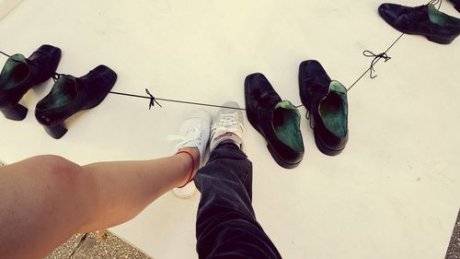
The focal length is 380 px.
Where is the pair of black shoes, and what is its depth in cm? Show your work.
Pixel: (289, 116)
Opposite edges: (246, 110), (347, 117)
Size in pixels = sqrt((347 - 246)^2 + (117 - 110)^2) = 101 px
Actual size ≈ 27.4 cm
Depth = focal length * actual size / size in pixels = 380 * 27.4 / 101 = 103.1 cm
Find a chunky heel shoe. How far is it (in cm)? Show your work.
Pixel: (324, 107)
Opposite edges: (310, 60), (338, 154)
Size in pixels = sqrt((338 - 310)^2 + (154 - 60)^2) = 98 px
Actual size ≈ 26.5 cm
Depth = focal length * actual size / size in pixels = 380 * 26.5 / 98 = 102.8 cm
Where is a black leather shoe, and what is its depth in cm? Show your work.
Pixel: (274, 121)
Opposite edges: (249, 75), (297, 164)
Size in pixels = sqrt((297 - 249)^2 + (164 - 75)^2) = 101 px
Actual size ≈ 27.2 cm
Depth = focal length * actual size / size in pixels = 380 * 27.2 / 101 = 102.3 cm
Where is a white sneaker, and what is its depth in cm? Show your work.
Pixel: (192, 139)
Opposite edges: (183, 198), (198, 110)
Size in pixels = sqrt((198 - 183)^2 + (198 - 110)^2) = 89 px
Actual size ≈ 24.6 cm
Depth = focal length * actual size / size in pixels = 380 * 24.6 / 89 = 105.0 cm
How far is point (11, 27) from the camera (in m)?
1.264
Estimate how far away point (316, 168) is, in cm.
102.8
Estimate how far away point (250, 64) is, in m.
1.184
